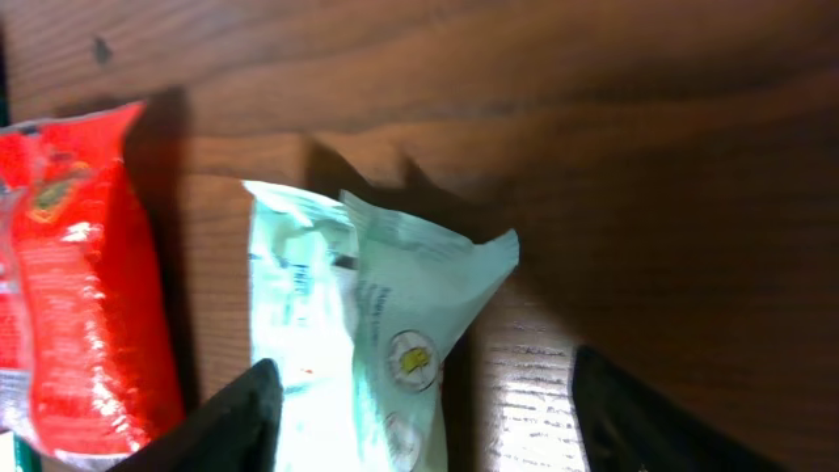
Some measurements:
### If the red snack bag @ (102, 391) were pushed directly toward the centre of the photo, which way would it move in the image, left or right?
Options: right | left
right

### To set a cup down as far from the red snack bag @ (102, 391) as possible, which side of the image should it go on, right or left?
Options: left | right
right

